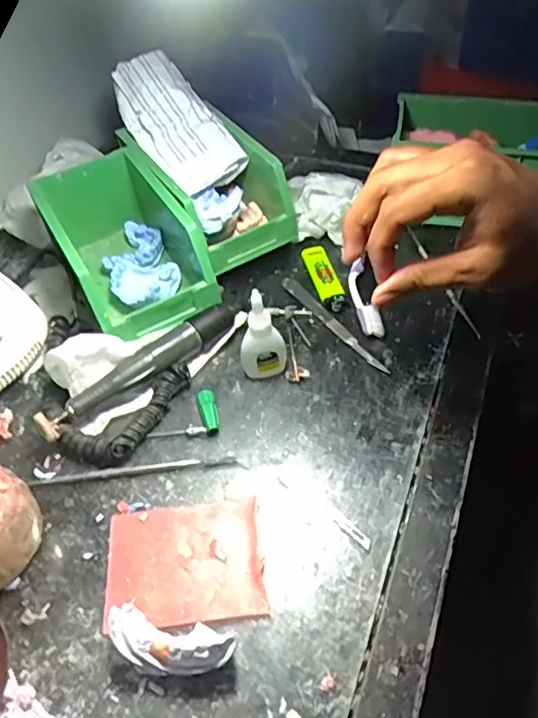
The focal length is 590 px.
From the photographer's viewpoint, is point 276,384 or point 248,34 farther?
point 248,34

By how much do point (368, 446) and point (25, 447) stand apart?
0.839 ft

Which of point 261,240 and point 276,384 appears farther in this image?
point 261,240

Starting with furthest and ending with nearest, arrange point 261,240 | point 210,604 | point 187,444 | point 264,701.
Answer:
1. point 261,240
2. point 187,444
3. point 210,604
4. point 264,701

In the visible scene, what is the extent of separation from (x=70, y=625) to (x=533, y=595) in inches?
15.11

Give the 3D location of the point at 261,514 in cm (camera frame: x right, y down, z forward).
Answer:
(-0.5, 10.5, 40.3)

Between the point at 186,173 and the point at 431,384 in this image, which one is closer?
the point at 431,384

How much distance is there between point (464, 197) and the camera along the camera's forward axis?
0.31 metres

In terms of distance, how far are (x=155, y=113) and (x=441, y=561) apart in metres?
0.45

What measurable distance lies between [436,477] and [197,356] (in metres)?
0.21

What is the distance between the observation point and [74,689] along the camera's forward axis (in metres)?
0.34

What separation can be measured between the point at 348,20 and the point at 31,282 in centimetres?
62.2

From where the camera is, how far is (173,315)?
0.49m

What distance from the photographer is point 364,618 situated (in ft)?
1.16

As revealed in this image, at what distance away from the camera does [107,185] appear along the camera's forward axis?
21.52 inches

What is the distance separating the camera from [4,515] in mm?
362

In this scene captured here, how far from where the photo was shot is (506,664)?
0.50 metres

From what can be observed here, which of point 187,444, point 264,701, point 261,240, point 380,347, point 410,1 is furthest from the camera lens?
point 410,1

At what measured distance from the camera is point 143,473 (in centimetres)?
42.5

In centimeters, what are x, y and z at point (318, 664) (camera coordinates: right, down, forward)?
(2.9, 17.4, 34.0)

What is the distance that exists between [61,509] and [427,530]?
24.8 cm

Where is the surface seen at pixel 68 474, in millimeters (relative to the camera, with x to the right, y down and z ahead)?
(-142, 82, 423)

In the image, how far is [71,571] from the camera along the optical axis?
38.4 centimetres
